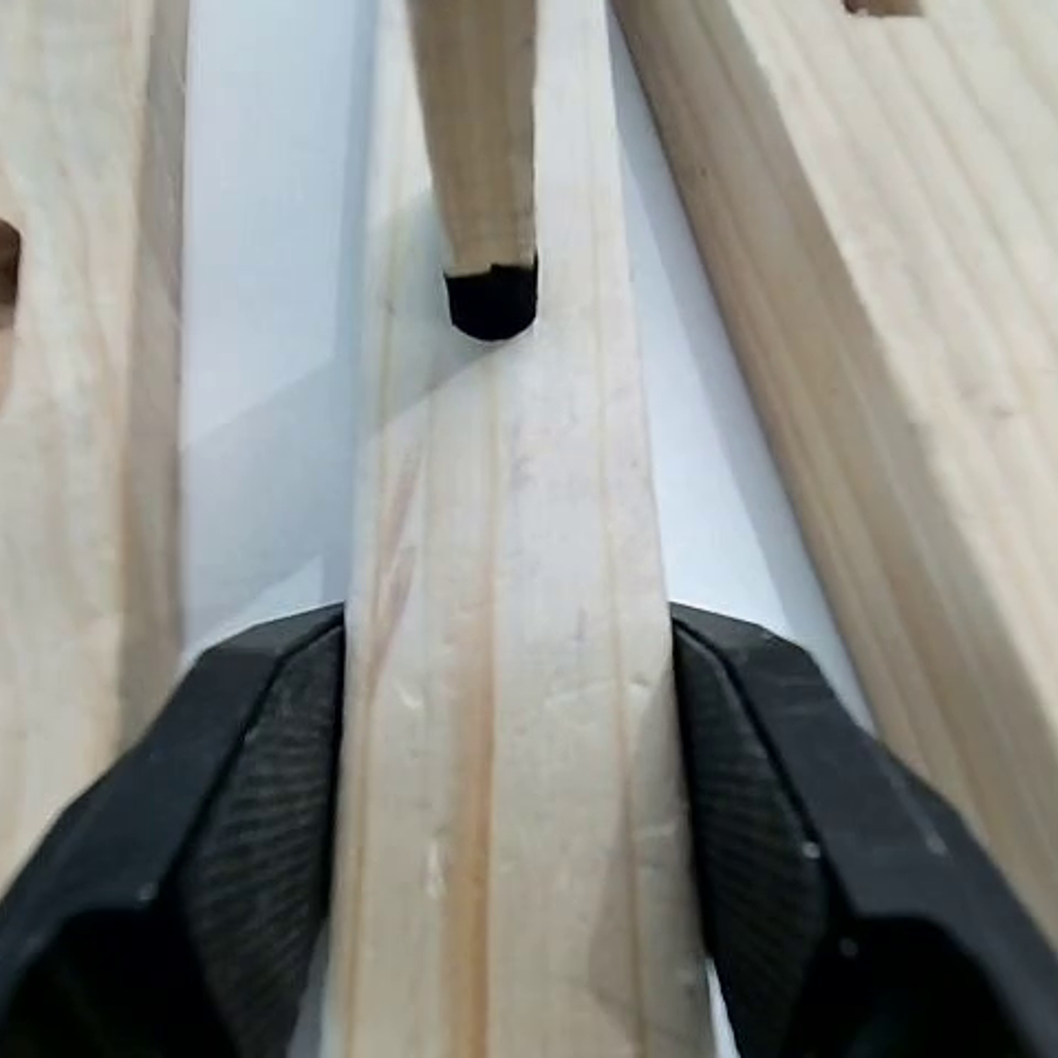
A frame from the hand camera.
Question: is the matt black cap over 1 inch wide
(yes/no)
Answer: No.

Question: Of the leg and the slat, which lies nearer to the camera?
Answer: The leg.

